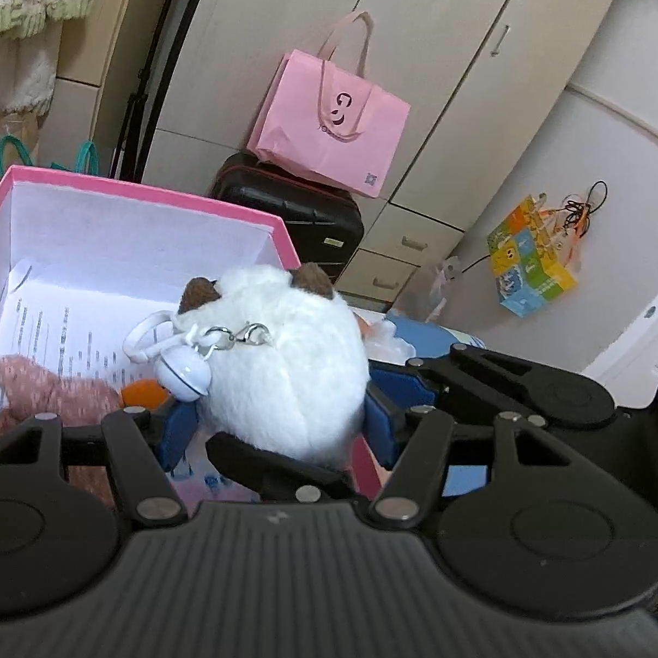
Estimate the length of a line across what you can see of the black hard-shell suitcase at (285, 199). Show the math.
Physical size ≈ 36.7 cm
Edges: (226, 160), (356, 247)
Apparent size = sqrt((356 - 226)^2 + (247 - 160)^2) = 156 px
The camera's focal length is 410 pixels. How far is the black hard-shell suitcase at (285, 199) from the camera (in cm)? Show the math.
Depth = focal length * physical size / apparent size = 410 * 36.7 / 156 = 96.5 cm
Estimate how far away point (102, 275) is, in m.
0.30
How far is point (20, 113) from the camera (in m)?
0.81
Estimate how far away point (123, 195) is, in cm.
25.8
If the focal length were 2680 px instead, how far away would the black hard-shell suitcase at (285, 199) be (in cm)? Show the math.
Depth = focal length * physical size / apparent size = 2680 * 36.7 / 156 = 630.5 cm
